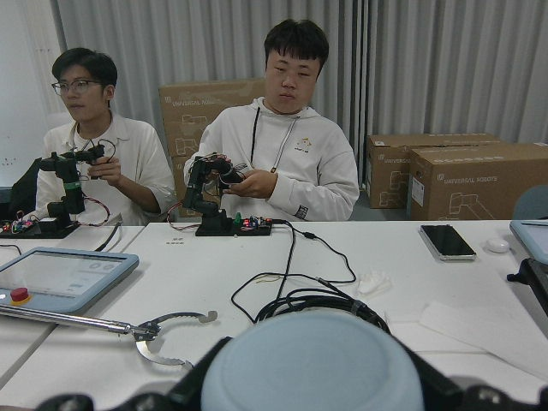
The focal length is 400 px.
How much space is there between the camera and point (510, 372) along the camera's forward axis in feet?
1.879

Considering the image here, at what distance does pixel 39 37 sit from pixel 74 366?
10.287 ft

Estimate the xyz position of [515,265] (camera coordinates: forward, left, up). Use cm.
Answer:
(83.4, -50.2, -12.5)

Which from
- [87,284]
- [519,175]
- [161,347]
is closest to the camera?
[161,347]

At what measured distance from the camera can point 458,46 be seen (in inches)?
112.79

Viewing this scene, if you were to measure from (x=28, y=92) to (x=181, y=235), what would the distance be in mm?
2827

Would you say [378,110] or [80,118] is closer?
[80,118]

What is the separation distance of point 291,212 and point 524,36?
2646 mm

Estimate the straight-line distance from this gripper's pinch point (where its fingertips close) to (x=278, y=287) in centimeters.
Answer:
65.5

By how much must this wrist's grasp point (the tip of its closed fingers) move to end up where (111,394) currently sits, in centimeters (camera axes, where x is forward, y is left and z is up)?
(41.1, 24.8, -21.4)

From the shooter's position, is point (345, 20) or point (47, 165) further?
point (345, 20)

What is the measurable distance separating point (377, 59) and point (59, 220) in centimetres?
253.9

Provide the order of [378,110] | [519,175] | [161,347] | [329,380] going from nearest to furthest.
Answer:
[329,380], [161,347], [519,175], [378,110]

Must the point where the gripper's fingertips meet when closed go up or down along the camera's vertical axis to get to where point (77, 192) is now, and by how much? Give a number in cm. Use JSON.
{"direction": "up", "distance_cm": 9.3}

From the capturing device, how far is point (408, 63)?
9.575 ft

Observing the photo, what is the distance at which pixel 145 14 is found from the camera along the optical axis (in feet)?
9.551

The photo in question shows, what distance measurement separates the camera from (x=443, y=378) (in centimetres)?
11.6

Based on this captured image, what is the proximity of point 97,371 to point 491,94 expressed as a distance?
3224 millimetres

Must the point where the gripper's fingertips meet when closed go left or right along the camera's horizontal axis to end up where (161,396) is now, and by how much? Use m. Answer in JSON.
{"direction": "left", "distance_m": 0.042}

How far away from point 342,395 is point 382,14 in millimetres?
3137

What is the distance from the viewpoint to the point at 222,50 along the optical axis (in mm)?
2974

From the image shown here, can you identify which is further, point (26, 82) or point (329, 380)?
point (26, 82)

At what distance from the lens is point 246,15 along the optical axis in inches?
113.40

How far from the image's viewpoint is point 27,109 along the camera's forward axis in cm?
314.4

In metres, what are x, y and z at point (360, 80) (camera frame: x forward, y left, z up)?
(2.954, -0.624, 0.931)

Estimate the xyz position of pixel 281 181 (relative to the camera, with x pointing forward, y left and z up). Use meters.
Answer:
(1.226, -0.017, 0.073)

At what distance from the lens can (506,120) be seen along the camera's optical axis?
9.981 ft
